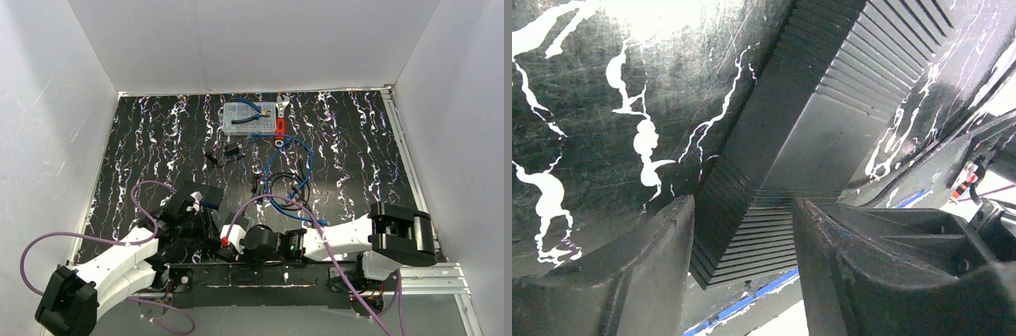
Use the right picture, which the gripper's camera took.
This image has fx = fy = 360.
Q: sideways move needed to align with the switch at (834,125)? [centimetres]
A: 3.5 centimetres right
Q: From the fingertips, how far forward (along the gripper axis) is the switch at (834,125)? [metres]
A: 0.016 metres
